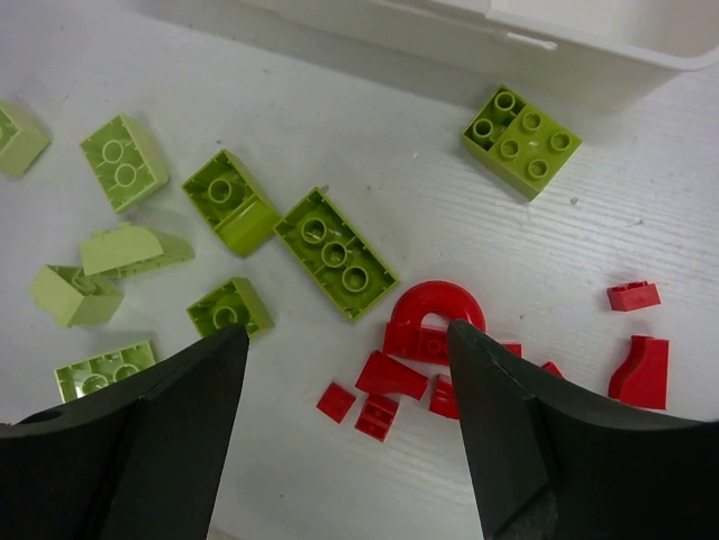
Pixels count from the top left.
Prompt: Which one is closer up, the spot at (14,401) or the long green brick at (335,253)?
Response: the long green brick at (335,253)

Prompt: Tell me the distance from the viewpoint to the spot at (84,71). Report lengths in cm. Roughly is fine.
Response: 27 centimetres

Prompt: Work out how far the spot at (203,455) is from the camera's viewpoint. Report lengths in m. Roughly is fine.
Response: 0.11 metres

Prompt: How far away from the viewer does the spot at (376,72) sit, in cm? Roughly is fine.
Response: 24 centimetres

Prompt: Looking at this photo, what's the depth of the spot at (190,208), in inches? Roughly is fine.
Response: 10 inches

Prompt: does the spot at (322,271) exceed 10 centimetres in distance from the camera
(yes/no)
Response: yes

